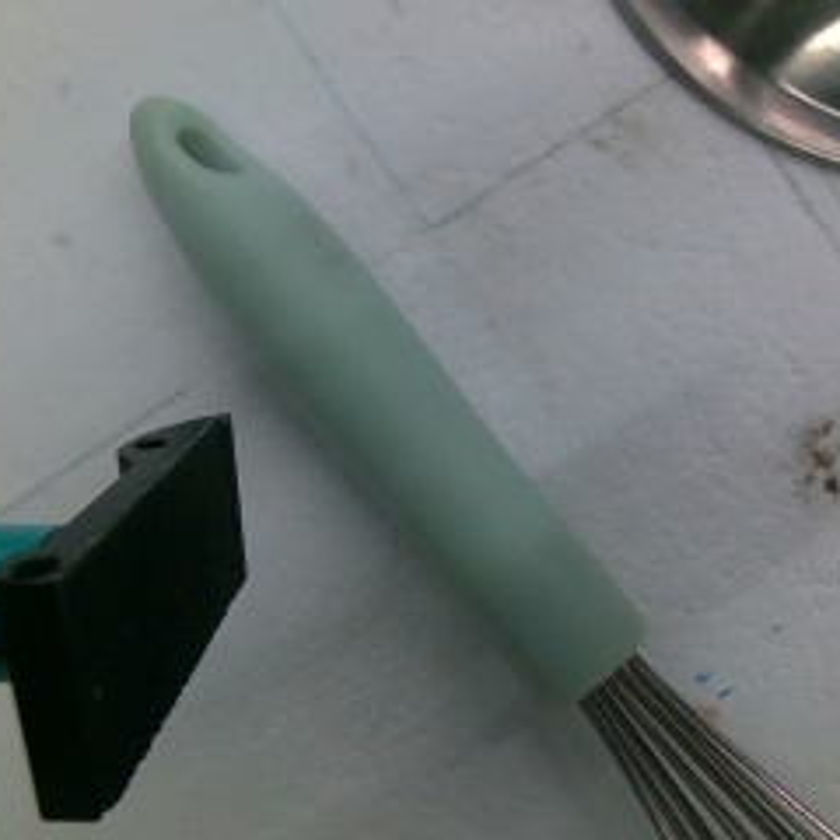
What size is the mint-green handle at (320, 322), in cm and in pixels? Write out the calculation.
Real size ≈ 12.9 cm
Edges: (146, 104), (601, 676)
Size in pixels = √((601 - 146)² + (676 - 104)²) = 731 px
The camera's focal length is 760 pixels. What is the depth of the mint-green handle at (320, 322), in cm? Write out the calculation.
Depth = focal length × real size / size in pixels = 760 × 12.9 / 731 = 13.4 cm
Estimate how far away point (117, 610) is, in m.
0.071
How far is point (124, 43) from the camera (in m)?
0.149
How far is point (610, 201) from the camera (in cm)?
14.6
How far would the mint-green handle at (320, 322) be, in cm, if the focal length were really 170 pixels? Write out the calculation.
Depth = focal length × real size / size in pixels = 170 × 12.9 / 731 = 3.0 cm
